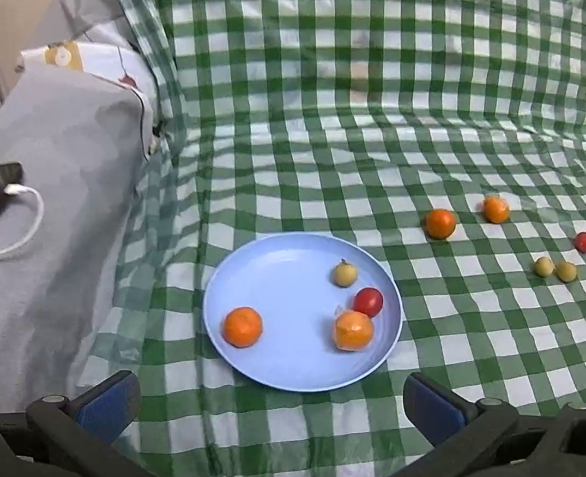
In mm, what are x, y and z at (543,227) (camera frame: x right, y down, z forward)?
(365, -23, 510)

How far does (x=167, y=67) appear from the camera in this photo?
0.589 m

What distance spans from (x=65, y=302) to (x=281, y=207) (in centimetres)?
29.4

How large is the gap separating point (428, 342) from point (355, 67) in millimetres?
497

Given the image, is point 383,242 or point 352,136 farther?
point 352,136

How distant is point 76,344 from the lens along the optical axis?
13.36 inches

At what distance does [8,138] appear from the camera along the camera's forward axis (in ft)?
1.219

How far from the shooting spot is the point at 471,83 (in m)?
0.687

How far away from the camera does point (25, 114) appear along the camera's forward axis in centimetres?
40.2

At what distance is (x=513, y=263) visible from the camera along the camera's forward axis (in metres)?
0.463

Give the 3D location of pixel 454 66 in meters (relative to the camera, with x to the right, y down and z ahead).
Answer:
(0.302, -0.325, 0.668)

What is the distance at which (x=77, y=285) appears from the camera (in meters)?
0.357

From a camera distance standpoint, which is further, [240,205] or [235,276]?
[240,205]

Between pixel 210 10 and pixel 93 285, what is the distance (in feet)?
1.557

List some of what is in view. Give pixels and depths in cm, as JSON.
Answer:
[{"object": "red tomato", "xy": [368, 302], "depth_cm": 39.3}, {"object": "blue plate", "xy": [286, 273], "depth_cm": 43.9}, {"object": "small yellow fruit", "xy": [344, 273], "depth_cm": 42.4}]

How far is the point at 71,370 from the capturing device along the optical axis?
319mm

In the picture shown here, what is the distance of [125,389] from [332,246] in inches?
13.93

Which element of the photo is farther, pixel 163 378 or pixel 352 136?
pixel 352 136
